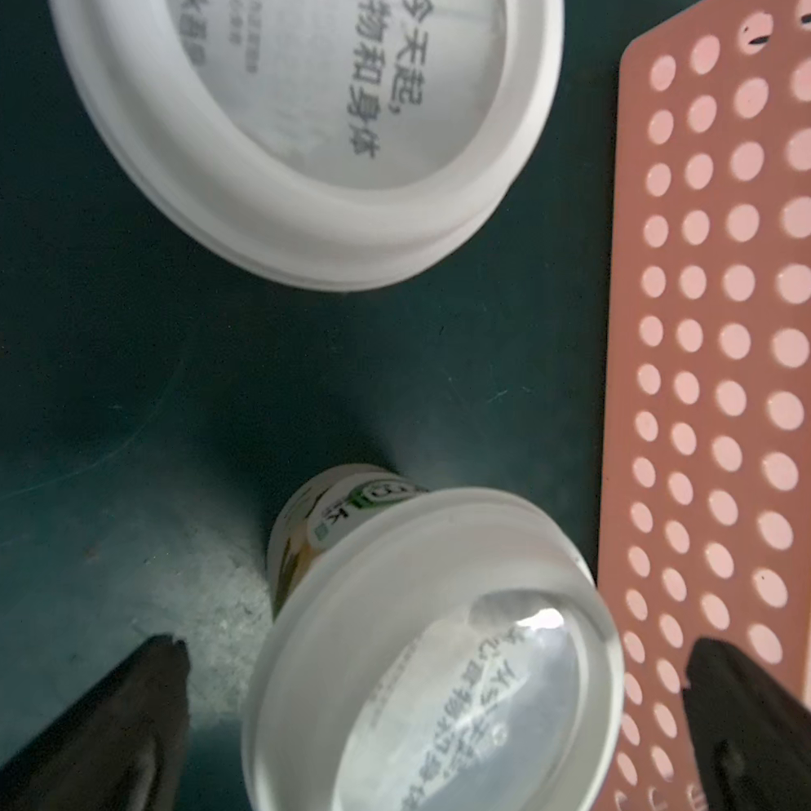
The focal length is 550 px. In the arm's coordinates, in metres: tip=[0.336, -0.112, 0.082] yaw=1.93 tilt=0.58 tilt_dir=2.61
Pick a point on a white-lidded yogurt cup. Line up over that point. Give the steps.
White-lidded yogurt cup: at (434, 709)
Where the gripper would land: (440, 672)
Gap right in the picture ≈ -0.003 m
Gap up in the picture ≈ -0.001 m
Picture right, in the arm's axes = (cos(yaw), sin(yaw)) = (cos(1.93), sin(1.93)) = (-0.352, 0.936)
Picture up, in the arm's axes = (-sin(yaw), cos(yaw)) = (-0.936, -0.352)
Move = gap right × picture right + gap up × picture up = -0.003 × (-0.352, 0.936) + (-0.001) × (-0.936, -0.352) = (0.002, -0.002) m
New position = tip + move = (0.336, -0.112) + (0.002, -0.002) = (0.338, -0.114) m
Length of the move = √(0.002² + (-0.002)²) = 0.003 m
Already lined up (within 0.02 m)? 0.003 < 0.02, so yes
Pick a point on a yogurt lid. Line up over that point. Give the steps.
Yogurt lid: at (314, 42)
Where the gripper would land: (440, 672)
Gap right in the picture ≈ -0.018 m
Gap up in the picture ≈ 0.095 m
Picture right, in the arm's axes = (cos(yaw), sin(yaw)) = (cos(1.93), sin(1.93)) = (-0.352, 0.936)
Picture up, in the arm's axes = (-sin(yaw), cos(yaw)) = (-0.936, -0.352)
Move = gap right × picture right + gap up × picture up = -0.018 × (-0.352, 0.936) + 0.095 × (-0.936, -0.352) = (-0.083, -0.050) m
New position = tip + move = (0.336, -0.112) + (-0.083, -0.050) = (0.253, -0.162) m
Length of the move = √((-0.083)² + (-0.050)²) = 0.097 m
Already lined up (within 0.02 m)? 0.097 ≥ 0.02, so no
